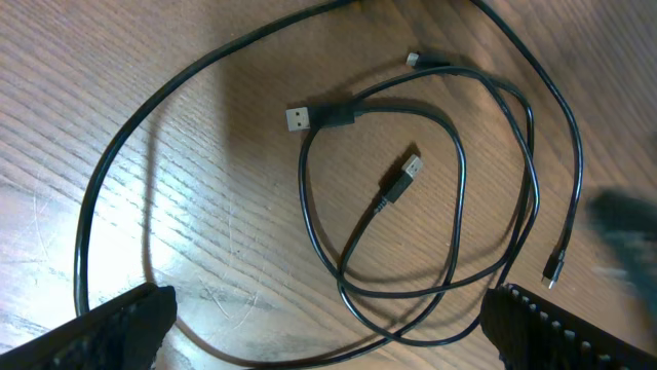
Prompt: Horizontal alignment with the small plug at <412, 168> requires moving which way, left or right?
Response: right

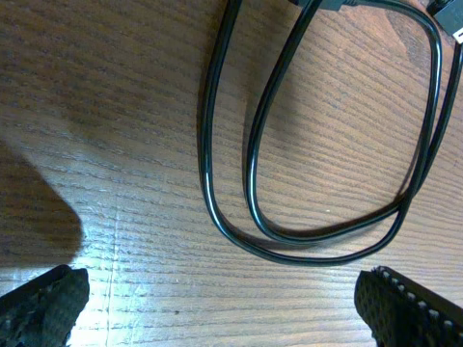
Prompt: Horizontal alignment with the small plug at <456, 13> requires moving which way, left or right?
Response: right

